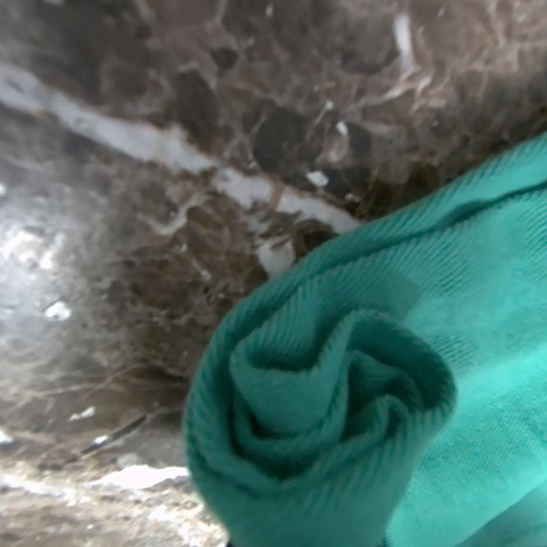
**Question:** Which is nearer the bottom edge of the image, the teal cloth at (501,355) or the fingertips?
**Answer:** The fingertips are closer to the bottom edge than the teal cloth at (501,355).

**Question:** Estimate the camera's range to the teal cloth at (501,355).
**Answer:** Estimated at 3.9 inches.

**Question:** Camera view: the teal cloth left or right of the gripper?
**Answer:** Pretty sure it's right.

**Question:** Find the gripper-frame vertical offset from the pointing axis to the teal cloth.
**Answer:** Approximately 0.9 inches up.

